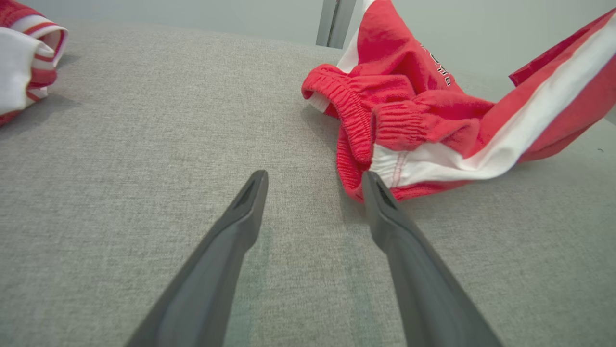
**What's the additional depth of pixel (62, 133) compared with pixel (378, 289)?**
Looks like 23 mm.

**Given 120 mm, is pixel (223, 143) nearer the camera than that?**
nope

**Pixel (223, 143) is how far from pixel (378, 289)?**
About 133 mm apart.

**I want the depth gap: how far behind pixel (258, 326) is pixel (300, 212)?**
Roughly 37 mm farther from the camera.

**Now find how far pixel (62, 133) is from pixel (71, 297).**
About 110 mm apart.

